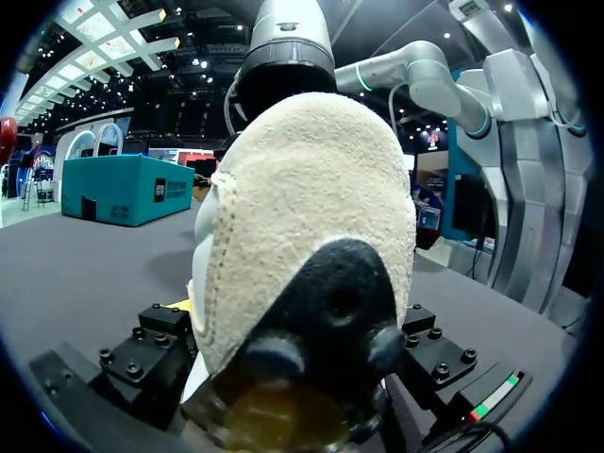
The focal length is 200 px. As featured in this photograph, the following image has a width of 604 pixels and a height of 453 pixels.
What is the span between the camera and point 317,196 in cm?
5.4

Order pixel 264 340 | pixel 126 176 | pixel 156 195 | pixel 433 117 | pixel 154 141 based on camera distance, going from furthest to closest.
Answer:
pixel 154 141 > pixel 433 117 > pixel 156 195 > pixel 126 176 > pixel 264 340

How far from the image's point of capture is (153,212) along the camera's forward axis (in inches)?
14.28

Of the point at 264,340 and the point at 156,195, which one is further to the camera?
the point at 156,195

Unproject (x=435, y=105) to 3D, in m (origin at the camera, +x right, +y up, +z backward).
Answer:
(0.342, 0.296, -0.330)

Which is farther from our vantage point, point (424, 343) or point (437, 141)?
point (437, 141)

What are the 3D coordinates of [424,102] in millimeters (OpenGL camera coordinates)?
(312, 300, -340)

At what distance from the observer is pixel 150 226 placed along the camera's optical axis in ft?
1.052

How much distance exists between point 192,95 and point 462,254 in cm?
636.5

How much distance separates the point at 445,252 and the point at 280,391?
1.462 m

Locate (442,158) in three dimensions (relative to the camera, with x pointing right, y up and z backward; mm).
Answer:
(3468, 1610, -3591)

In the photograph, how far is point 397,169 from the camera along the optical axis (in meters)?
0.061

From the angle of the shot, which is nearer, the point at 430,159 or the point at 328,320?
the point at 328,320

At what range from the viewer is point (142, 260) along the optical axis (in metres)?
0.182

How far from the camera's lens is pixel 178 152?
14.651 ft

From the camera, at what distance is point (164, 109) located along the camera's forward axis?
4057mm

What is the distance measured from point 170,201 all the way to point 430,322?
56.0 centimetres

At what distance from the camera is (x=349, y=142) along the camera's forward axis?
58mm

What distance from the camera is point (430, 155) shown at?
3891 millimetres

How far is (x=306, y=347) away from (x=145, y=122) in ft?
21.746

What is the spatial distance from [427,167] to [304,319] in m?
5.349

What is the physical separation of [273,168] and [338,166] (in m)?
0.019

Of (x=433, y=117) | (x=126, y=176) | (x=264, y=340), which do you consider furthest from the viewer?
(x=433, y=117)
